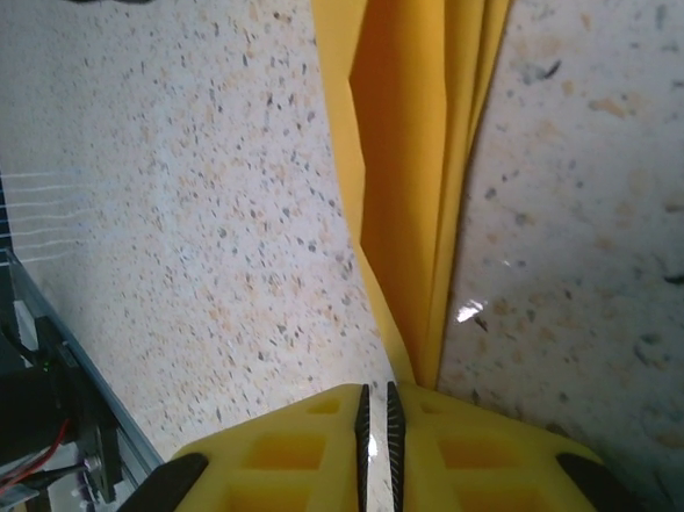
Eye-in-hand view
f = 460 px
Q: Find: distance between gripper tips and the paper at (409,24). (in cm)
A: 7.2
